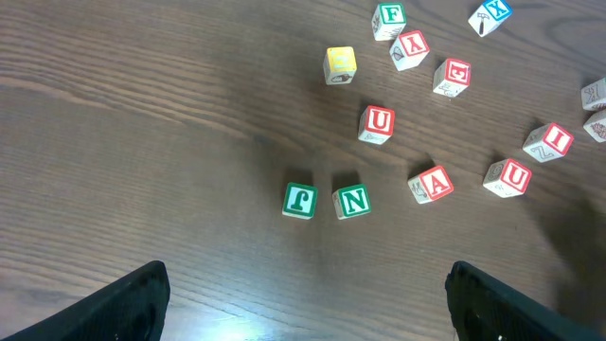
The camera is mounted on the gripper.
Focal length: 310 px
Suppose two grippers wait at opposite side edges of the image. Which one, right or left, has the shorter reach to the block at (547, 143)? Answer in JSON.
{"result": "right"}
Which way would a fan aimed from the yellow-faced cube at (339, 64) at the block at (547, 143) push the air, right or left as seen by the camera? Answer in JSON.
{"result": "right"}
